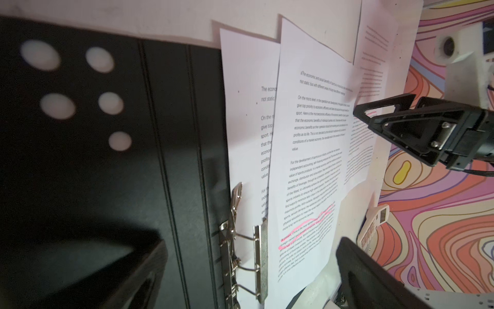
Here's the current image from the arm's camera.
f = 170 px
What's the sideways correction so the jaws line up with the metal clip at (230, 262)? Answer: left by 0.5 in
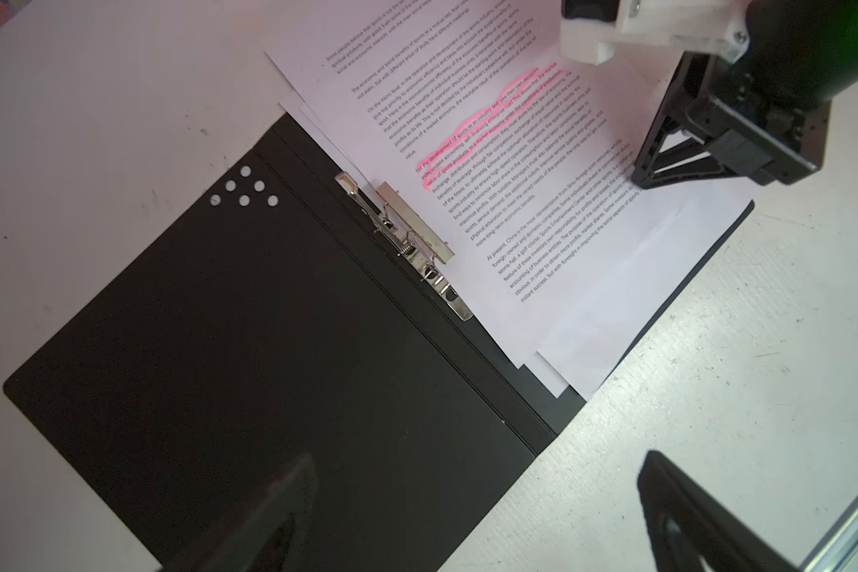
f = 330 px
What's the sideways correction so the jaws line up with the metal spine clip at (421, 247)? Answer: left by 1.3 in
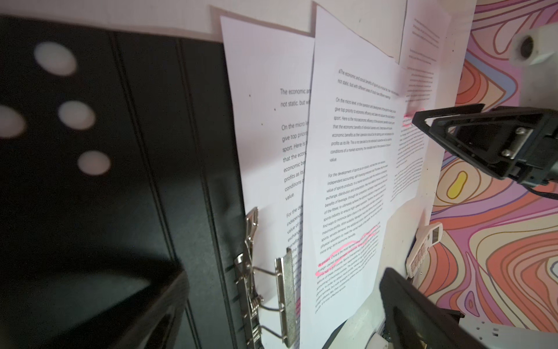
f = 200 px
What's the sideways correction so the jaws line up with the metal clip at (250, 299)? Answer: left by 0.7 in
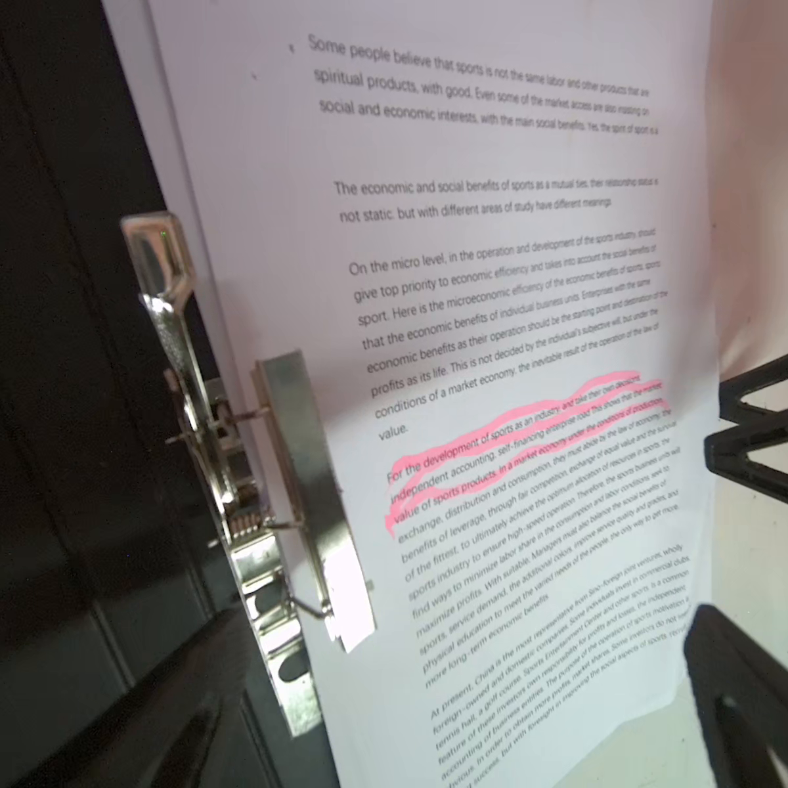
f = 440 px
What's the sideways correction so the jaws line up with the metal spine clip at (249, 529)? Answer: left by 2.1 in
